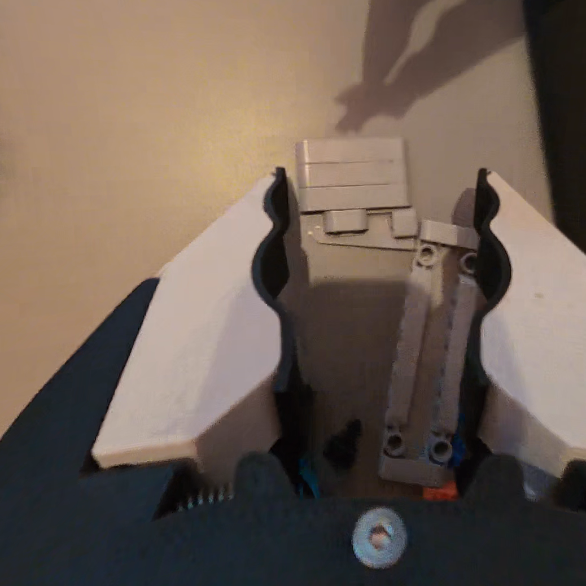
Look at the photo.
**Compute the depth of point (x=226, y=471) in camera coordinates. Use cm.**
7.5 cm

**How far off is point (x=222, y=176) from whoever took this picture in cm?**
15.9 cm

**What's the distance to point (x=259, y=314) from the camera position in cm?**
8.7 cm

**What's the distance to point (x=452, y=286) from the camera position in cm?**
15.9 cm

